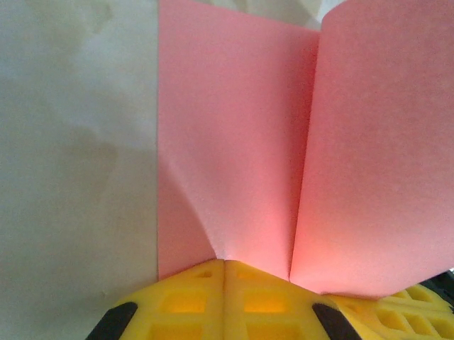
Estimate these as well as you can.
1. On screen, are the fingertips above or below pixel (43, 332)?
above
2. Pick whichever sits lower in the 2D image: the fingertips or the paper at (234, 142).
the fingertips
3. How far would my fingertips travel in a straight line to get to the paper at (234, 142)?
around 0.045 meters
